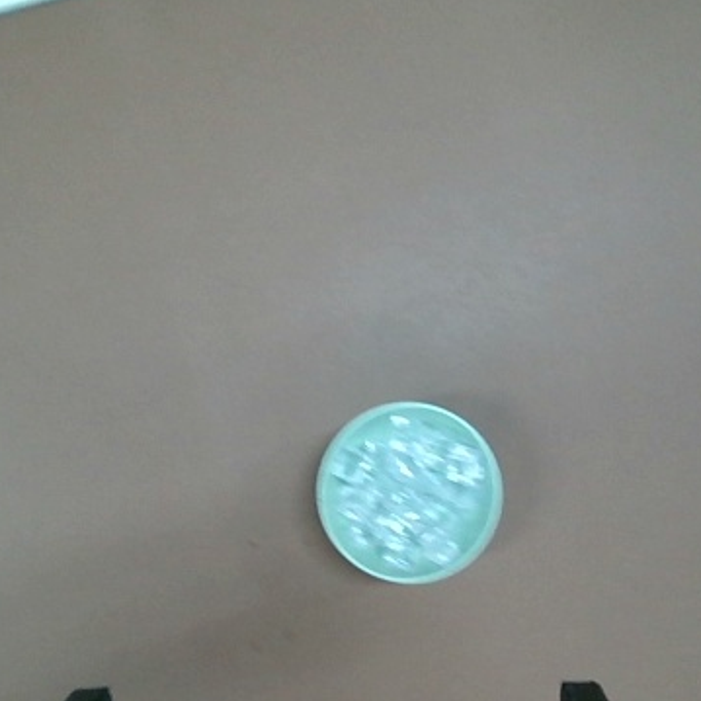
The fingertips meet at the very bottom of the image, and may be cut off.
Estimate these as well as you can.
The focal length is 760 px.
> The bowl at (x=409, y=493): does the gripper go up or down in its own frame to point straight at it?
down
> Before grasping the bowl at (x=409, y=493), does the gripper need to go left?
no
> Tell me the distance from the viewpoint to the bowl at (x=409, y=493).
57.8 cm
